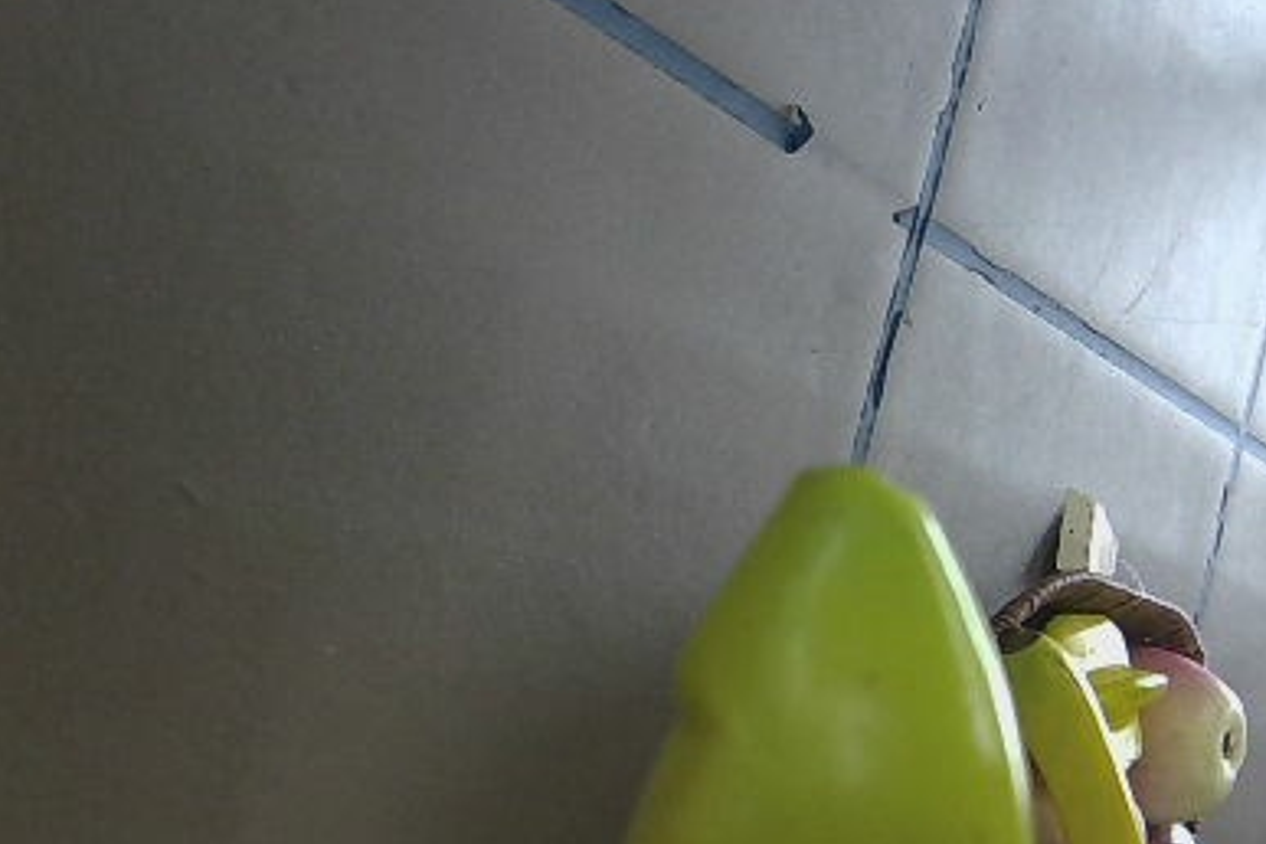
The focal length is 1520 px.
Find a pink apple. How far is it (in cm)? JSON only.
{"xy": [1195, 727], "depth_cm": 69.9}
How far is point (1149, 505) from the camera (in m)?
0.808
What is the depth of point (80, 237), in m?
0.337
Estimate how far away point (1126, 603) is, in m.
0.698
